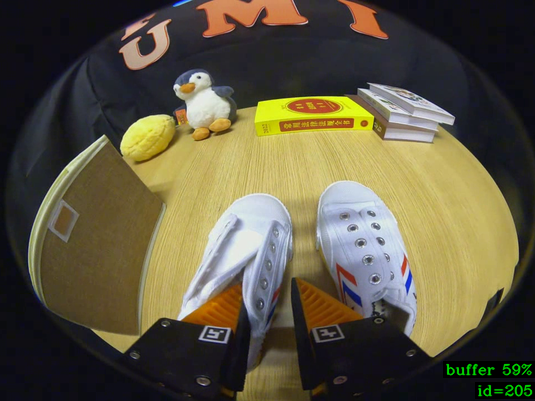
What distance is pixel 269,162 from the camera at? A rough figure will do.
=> Approximately 0.31 m
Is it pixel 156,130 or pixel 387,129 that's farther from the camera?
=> Pixel 156,130
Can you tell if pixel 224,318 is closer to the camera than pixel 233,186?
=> Yep
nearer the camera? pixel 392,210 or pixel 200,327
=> Pixel 200,327
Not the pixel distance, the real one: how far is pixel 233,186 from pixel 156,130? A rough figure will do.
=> Approximately 0.30 m
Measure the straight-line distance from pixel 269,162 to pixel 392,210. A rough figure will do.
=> Approximately 0.22 m
